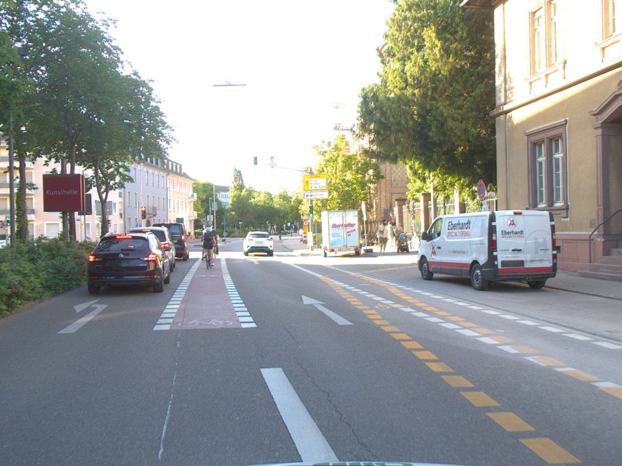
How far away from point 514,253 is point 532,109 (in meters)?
8.78

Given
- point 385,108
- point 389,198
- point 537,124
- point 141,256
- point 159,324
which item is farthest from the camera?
point 389,198

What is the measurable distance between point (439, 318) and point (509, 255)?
197 inches

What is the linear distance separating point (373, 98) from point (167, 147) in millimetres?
11145

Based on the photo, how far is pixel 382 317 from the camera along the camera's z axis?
1130cm

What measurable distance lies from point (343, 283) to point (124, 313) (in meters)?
7.92

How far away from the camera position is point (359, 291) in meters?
16.1

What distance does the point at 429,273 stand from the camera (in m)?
19.2

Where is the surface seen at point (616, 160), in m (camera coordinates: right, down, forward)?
(8.98, -2.03, 18.17)

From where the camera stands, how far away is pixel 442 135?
85.8 feet

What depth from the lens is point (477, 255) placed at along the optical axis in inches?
631

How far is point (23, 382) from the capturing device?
6551 millimetres

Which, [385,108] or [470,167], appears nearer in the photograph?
[385,108]

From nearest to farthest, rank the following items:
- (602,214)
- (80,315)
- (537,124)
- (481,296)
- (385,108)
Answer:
(80,315) < (481,296) < (602,214) < (537,124) < (385,108)

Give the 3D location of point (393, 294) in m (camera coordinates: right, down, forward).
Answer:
(2.03, 1.43, 15.41)

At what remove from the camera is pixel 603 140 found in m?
18.1

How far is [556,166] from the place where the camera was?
21161 millimetres

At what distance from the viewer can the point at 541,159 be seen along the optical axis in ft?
72.3

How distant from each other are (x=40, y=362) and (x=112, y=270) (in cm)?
760

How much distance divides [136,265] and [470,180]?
58.1ft

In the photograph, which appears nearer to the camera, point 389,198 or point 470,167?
point 470,167

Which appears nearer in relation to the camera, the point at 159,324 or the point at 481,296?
the point at 159,324

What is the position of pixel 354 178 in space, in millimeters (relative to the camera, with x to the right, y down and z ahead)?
(3208, -3861, 46223)
